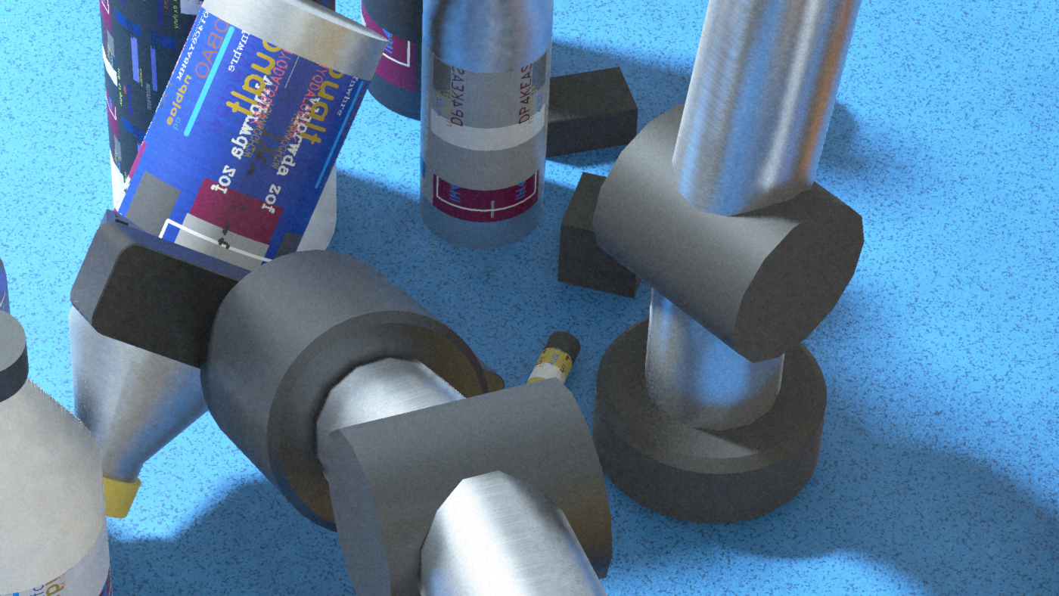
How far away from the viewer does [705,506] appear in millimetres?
1239

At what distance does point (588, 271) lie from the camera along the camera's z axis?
52.30 inches

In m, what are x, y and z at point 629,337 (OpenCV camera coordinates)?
(0.037, 0.015, 1.268)

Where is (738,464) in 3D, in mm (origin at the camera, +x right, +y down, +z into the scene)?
(75, 60, 1227)

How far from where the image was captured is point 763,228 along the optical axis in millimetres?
1159

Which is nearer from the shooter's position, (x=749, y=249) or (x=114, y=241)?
(x=114, y=241)

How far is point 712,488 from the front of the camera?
48.50 inches

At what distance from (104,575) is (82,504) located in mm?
44

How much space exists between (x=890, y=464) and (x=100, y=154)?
13.69 inches

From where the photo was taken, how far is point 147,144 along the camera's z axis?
1.184m

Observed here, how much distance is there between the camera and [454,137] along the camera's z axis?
1.309 m

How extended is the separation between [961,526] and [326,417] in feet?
1.080

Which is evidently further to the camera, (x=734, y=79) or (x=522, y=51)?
(x=522, y=51)

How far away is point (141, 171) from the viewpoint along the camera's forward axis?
3.876ft

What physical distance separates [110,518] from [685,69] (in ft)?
1.107

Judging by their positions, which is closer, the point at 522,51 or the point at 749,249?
the point at 749,249

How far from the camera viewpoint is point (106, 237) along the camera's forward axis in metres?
1.076
